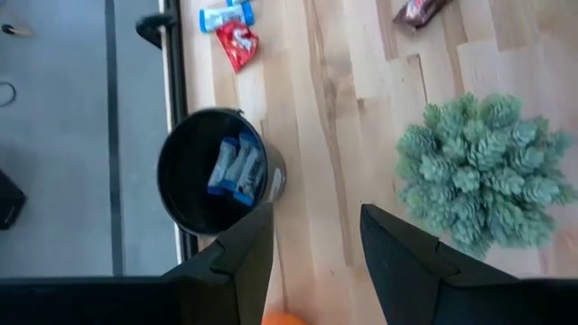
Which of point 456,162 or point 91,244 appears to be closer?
point 456,162

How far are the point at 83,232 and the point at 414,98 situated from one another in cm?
192.2

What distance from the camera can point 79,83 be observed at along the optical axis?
173.8 centimetres

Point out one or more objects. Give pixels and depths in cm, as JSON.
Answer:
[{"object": "black bucket", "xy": [217, 171], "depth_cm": 42.4}]

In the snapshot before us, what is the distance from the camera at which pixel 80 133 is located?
1.71m

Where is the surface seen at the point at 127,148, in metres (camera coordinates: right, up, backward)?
(-0.898, 0.092, -1.593)

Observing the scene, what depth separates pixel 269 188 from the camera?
340 mm

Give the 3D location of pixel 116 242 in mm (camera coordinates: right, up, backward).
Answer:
(-957, -421, -1582)

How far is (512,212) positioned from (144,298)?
0.908 ft

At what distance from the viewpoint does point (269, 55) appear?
44.6cm

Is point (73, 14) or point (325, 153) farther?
point (73, 14)

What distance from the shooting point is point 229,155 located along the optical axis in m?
0.43

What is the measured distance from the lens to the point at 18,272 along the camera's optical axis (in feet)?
5.88

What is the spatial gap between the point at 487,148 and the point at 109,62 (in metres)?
1.97

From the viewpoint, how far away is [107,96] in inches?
65.53

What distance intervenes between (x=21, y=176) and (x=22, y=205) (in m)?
0.19

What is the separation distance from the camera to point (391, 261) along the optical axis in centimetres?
8.0

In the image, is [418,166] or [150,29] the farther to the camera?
[150,29]
